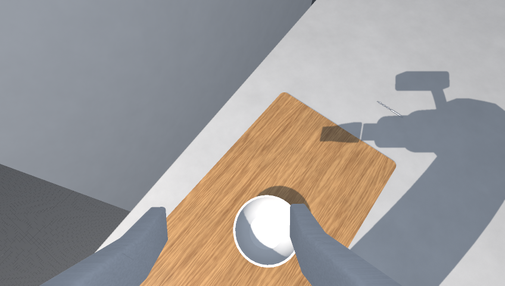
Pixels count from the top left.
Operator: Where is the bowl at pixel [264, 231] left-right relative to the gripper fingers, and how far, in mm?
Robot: Something like 38 mm to the right.
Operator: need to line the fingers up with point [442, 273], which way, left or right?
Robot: Point [442, 273]? right.
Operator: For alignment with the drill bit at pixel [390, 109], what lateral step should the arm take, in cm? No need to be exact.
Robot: Roughly 29 cm to the right.
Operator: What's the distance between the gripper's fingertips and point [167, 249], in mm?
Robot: Distance is 284 mm.
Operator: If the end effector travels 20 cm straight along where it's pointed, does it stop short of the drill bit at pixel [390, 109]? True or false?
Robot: True.
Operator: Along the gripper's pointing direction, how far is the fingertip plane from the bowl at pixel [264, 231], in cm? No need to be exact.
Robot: Around 22 cm forward.
